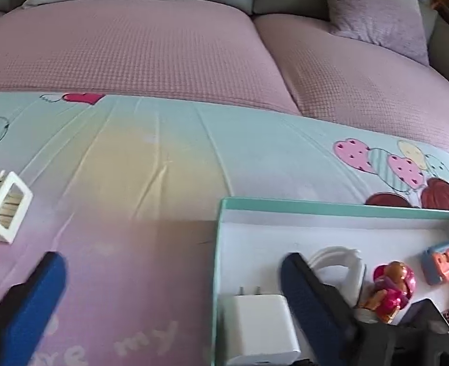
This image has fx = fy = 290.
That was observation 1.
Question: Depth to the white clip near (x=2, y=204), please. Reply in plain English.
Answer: The depth is 6.8 inches.

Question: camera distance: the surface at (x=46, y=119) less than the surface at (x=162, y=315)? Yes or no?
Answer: No

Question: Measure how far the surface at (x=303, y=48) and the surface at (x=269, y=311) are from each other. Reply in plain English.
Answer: Estimated: 21.8 inches.

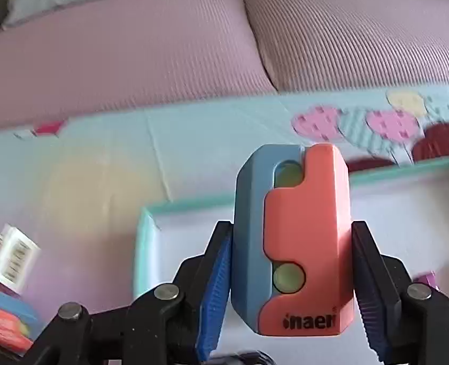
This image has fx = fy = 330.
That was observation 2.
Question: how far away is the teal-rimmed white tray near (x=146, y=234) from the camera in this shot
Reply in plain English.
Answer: 9.6 inches, roughly.

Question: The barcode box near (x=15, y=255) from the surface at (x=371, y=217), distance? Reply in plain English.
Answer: Somewhere around 12.3 inches.

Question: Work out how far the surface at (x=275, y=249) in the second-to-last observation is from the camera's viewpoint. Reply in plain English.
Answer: Roughly 8.7 inches from the viewpoint.

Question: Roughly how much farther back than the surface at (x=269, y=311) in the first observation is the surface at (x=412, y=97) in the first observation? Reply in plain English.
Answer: Around 13.4 inches, I think.

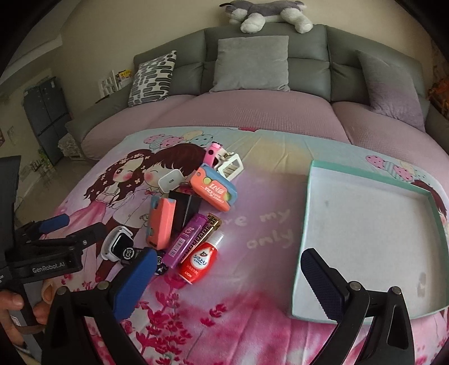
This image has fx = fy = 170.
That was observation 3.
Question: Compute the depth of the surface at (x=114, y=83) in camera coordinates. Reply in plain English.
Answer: About 47.4 inches.

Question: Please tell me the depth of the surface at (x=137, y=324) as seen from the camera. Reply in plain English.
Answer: The surface at (x=137, y=324) sits about 5.7 inches away.

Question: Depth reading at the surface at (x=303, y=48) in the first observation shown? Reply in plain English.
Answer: It's roughly 22.0 inches from the lens.

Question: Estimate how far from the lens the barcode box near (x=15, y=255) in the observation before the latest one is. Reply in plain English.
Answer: Approximately 9.7 inches.

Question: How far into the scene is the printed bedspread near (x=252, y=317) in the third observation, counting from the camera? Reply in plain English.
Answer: Maybe 5.8 inches.

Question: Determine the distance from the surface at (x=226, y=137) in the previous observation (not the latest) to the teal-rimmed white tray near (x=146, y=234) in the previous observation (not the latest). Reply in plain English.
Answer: They're about 5.5 inches apart.

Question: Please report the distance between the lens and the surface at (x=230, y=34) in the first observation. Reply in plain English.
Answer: Around 20.7 inches.

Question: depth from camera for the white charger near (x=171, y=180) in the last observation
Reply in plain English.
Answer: 10.6 inches or so.

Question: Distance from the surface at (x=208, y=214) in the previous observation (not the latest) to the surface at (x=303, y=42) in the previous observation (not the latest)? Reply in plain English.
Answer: Close to 13.8 inches.

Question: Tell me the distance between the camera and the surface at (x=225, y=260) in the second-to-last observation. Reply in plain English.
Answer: Roughly 4.2 inches.

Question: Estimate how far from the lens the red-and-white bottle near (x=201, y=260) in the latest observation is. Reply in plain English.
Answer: 7.4 inches or so.

